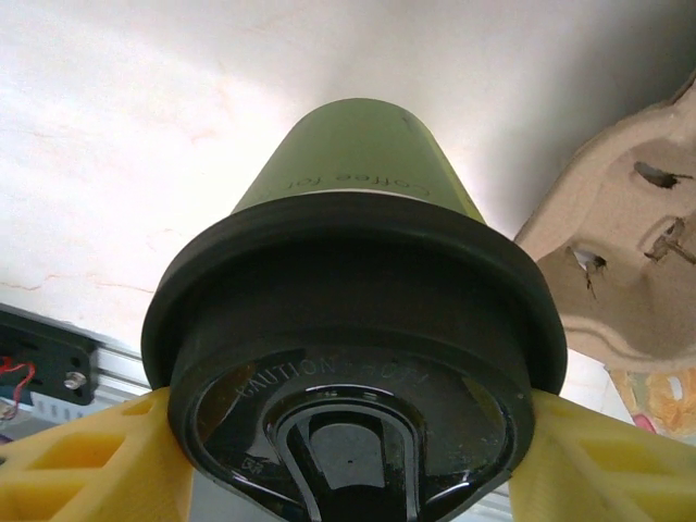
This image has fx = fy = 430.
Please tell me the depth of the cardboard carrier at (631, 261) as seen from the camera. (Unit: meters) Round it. 0.21
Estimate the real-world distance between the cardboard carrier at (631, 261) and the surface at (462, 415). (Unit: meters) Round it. 0.18
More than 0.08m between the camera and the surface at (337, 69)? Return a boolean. True
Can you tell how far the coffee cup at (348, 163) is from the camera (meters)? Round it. 0.09
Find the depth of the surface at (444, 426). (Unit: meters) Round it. 0.07
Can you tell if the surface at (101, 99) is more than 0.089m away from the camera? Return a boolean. True
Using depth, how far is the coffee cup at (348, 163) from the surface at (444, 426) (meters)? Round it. 0.06
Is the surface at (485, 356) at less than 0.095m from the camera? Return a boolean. True
